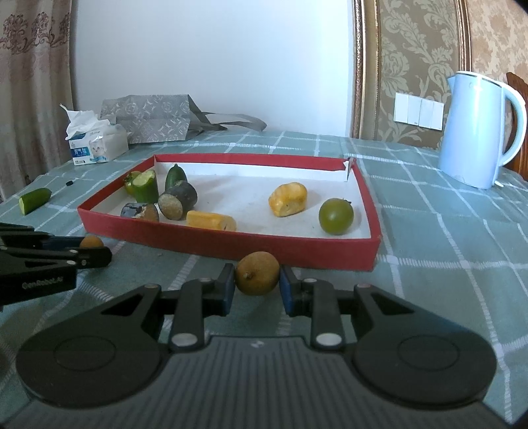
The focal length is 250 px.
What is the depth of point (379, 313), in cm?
6.4
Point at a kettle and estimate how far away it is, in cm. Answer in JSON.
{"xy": [462, 151], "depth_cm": 35.8}
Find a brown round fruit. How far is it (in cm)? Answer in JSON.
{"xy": [257, 271], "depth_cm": 13.6}
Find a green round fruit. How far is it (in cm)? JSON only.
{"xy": [336, 212], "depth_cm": 22.5}
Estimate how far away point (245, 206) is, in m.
0.293
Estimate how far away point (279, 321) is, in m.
0.156
